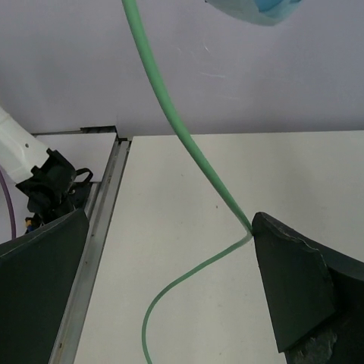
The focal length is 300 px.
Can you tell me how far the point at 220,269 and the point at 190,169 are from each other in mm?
258

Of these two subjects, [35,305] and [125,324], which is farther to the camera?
[125,324]

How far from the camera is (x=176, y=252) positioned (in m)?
0.52

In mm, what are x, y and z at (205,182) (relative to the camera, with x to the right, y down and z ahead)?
(51, 3, 639)

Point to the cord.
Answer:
(189, 144)

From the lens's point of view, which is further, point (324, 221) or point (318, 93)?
point (318, 93)

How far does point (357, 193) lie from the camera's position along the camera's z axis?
59.2 centimetres

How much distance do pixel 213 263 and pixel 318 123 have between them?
503 mm

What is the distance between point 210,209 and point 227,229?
56 mm

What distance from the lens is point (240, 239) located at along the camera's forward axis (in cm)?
52.5

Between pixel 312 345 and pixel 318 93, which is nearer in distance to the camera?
pixel 312 345

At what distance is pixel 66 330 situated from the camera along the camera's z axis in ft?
1.42

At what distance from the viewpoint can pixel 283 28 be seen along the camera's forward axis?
0.62 m

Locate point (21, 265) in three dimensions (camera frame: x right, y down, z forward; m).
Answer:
(-0.049, 0.026, 0.089)

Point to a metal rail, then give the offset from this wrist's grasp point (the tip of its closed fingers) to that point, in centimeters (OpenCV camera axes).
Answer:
[94,250], offset (-15.3, 10.6, 38.7)

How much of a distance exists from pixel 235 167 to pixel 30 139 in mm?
414

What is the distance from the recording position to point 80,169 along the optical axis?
0.65m

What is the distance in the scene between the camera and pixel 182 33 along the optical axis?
0.64 m

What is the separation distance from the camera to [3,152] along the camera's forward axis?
0.44 metres
